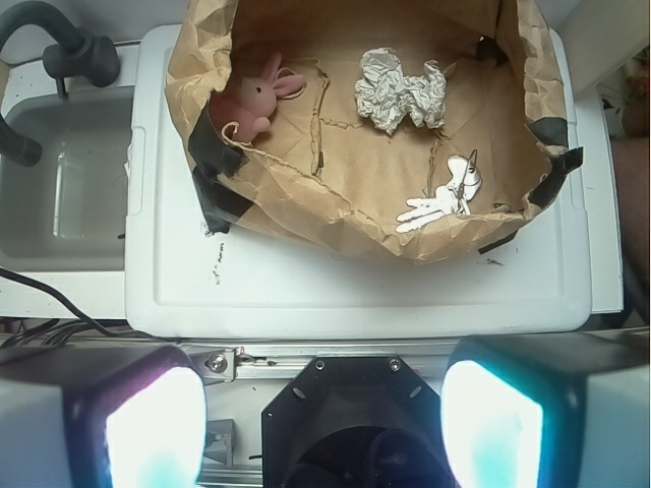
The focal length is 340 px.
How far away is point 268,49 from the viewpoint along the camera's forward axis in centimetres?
29.9

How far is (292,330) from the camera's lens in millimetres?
287

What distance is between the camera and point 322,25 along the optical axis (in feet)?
0.953

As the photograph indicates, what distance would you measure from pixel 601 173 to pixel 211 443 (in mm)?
430

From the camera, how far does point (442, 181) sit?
11.59 inches

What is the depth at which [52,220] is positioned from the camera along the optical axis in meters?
0.320

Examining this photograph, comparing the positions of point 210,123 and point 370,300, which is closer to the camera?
point 210,123

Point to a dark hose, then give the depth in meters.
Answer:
(60, 46), 0.273 meters

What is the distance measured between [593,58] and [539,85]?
142 millimetres

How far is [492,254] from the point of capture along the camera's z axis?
0.289 metres

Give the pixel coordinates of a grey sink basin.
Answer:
(70,194)

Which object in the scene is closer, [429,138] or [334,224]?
[334,224]

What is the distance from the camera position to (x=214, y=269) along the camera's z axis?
0.293 m

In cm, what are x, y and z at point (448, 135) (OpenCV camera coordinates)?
(12.5, -10.1, 29.6)

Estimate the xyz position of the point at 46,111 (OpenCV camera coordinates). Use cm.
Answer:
(-27.6, -14.4, 32.7)

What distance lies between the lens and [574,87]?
29.1cm

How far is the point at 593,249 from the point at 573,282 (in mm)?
38

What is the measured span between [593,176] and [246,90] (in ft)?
1.060
